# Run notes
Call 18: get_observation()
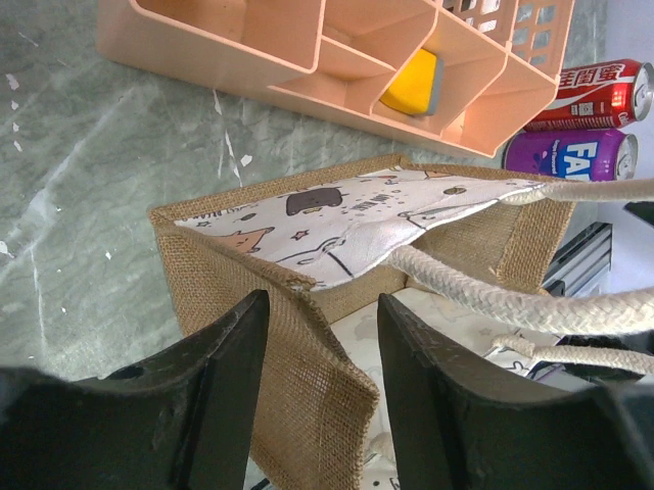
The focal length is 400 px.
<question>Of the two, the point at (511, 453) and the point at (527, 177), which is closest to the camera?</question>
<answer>point at (511, 453)</answer>
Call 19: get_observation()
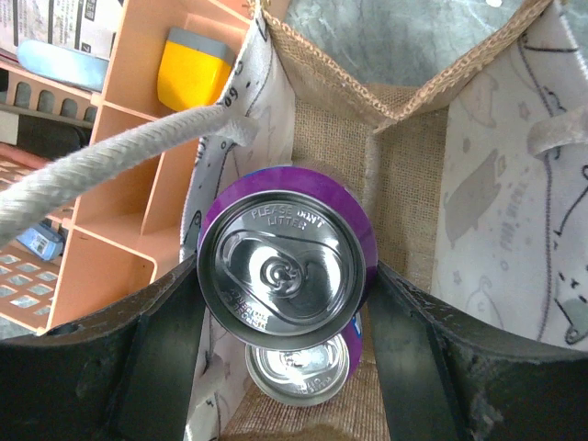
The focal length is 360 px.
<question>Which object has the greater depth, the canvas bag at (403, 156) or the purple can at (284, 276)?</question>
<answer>canvas bag</answer>
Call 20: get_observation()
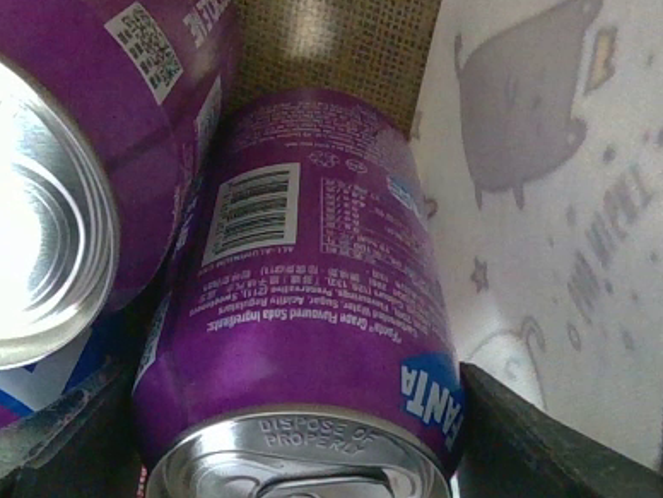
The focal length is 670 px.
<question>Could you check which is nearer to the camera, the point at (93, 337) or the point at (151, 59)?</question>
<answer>point at (151, 59)</answer>
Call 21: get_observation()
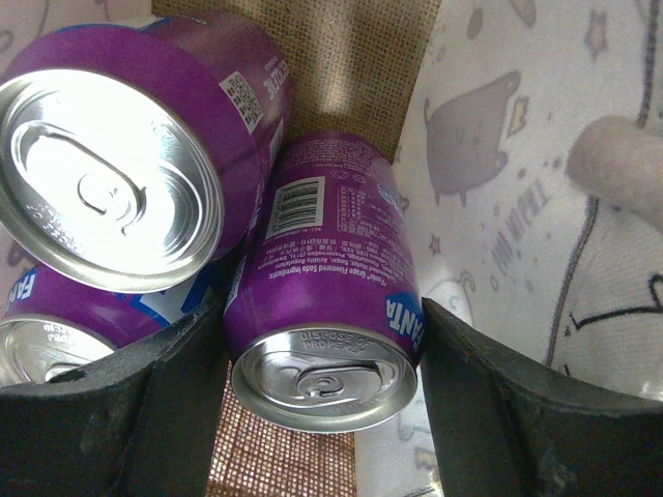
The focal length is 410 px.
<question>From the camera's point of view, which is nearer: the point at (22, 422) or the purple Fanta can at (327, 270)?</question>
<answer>point at (22, 422)</answer>
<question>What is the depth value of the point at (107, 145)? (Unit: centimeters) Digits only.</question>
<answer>8.4</answer>
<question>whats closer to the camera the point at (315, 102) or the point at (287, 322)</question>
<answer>point at (287, 322)</answer>
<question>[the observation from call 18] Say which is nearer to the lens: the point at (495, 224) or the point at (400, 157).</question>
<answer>point at (495, 224)</answer>
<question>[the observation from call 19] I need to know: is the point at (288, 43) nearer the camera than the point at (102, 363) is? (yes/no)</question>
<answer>No</answer>
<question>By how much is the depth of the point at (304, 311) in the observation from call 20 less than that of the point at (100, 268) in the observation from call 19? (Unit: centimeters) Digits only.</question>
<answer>16.5</answer>
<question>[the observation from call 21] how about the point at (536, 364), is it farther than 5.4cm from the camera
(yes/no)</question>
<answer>Yes</answer>
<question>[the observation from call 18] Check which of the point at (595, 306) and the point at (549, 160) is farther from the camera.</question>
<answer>point at (549, 160)</answer>
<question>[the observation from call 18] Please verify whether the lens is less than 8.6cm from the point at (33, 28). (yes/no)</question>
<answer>No</answer>
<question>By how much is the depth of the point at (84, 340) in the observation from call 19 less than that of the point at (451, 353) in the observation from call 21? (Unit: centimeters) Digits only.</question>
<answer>3.7</answer>
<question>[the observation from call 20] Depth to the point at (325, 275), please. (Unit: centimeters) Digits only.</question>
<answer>10.9</answer>
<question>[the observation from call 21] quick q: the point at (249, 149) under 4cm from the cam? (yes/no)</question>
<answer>No</answer>
